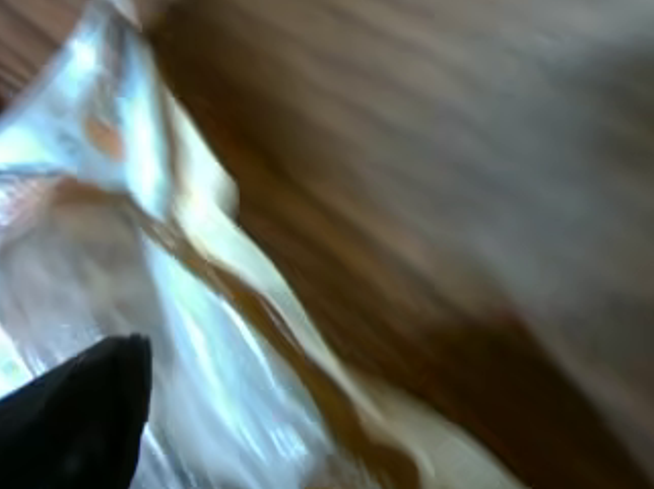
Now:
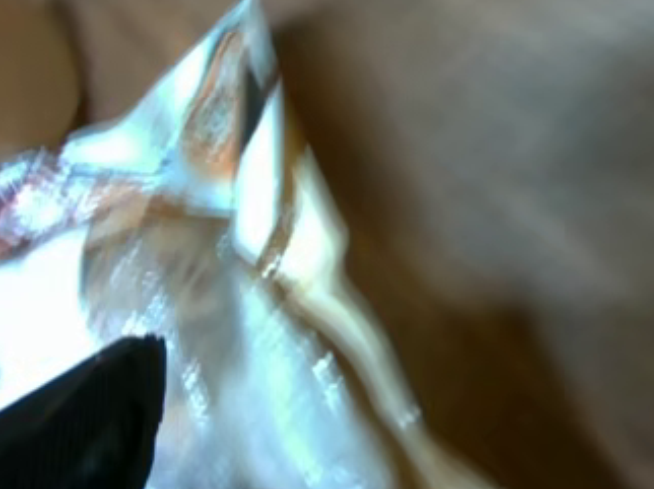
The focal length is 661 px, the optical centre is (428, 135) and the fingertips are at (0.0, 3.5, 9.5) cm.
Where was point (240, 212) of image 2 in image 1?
[139, 180]
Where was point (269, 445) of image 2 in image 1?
[201, 415]
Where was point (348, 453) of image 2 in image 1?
[283, 409]
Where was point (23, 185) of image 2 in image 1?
out of view
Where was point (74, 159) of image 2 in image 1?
out of view
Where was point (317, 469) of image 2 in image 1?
[257, 431]
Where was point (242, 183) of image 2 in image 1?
[136, 151]
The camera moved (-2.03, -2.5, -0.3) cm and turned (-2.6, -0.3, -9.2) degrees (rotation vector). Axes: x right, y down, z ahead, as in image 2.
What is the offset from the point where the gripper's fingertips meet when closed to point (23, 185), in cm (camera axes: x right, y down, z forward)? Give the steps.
Same point in image 1: out of view, so can't triangulate
Estimated depth ≈ 16.8 cm
Right of the camera = (x - centre x) × depth / focal length = (23 - 428) × 16.8 / 661 = -10.3 cm
Down from the camera = (y - centre y) × depth / focal length = (185 - 135) × 16.8 / 661 = 1.3 cm
From the fingertips = (right, down, depth) - fingertips = (-10.3, 1.3, 16.8) - (0.0, 3.5, 9.5) = (-10.3, -2.2, 7.3) cm
Would closing now pinch that exact spot? no
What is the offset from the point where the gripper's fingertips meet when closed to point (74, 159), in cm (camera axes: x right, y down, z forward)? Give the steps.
Same point in image 1: out of view, so can't triangulate
Estimated depth ≈ 17.0 cm
Right of the camera = (x - centre x) × depth / focal length = (74 - 428) × 17.0 / 661 = -9.1 cm
Down from the camera = (y - centre y) × depth / focal length = (159 - 135) × 17.0 / 661 = 0.6 cm
From the fingertips = (right, down, depth) - fingertips = (-9.1, 0.6, 17.0) - (0.0, 3.5, 9.5) = (-9.1, -2.9, 7.5) cm
Would closing now pinch that exact spot? no
